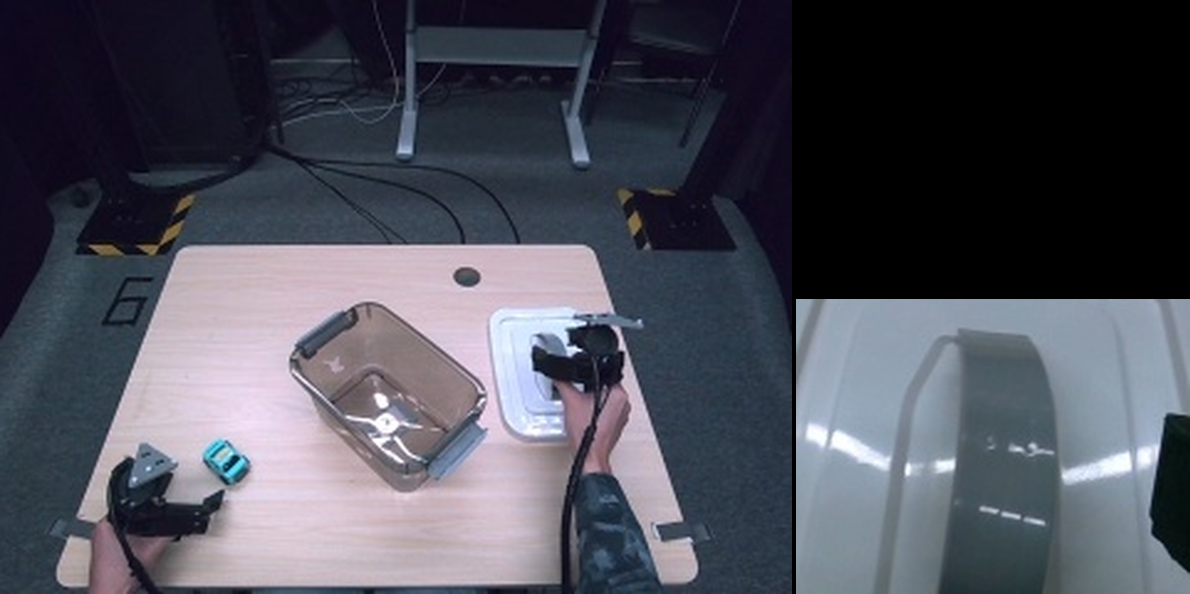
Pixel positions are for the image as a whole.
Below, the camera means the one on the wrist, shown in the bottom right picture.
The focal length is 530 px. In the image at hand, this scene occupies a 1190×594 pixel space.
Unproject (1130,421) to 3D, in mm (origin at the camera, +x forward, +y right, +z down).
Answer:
(193, 47, -9)

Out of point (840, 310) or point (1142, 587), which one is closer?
point (1142, 587)

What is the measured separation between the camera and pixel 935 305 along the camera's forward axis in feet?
0.696

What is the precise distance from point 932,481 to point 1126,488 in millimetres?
63

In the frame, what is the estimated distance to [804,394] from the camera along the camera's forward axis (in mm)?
188

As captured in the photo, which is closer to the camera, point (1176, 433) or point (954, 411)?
point (1176, 433)

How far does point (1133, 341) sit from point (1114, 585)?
0.305 feet

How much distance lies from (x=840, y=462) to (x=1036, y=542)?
3.33 inches

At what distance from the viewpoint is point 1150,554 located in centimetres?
17.3

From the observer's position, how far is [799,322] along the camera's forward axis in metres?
0.196

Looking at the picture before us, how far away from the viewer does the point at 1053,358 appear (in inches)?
8.03

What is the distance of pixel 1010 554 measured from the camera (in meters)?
0.125

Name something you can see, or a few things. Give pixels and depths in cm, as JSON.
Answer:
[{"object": "white lid", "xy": [1147, 360], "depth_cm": 20.5}, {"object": "grey strap handle", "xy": [995, 481], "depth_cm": 12.9}]

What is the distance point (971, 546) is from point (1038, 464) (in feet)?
0.086

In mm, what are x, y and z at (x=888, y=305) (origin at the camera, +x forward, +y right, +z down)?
(210, -43, -58)

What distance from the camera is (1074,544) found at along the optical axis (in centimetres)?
17.3

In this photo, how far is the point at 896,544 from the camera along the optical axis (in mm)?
169

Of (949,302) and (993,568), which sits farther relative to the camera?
(949,302)
